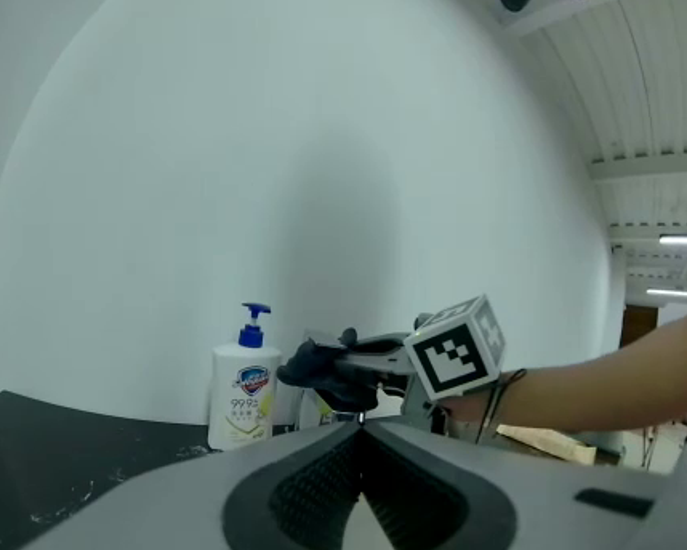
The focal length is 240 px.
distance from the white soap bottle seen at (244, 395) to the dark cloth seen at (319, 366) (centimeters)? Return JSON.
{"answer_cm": 10.1}

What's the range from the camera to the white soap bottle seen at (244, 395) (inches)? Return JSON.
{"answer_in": 10.4}

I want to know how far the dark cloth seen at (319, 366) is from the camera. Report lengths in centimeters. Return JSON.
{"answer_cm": 28.9}

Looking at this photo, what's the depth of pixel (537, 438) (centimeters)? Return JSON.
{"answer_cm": 33.9}

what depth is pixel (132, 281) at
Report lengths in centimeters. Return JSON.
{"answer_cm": 28.2}

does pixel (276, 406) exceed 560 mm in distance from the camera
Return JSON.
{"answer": false}

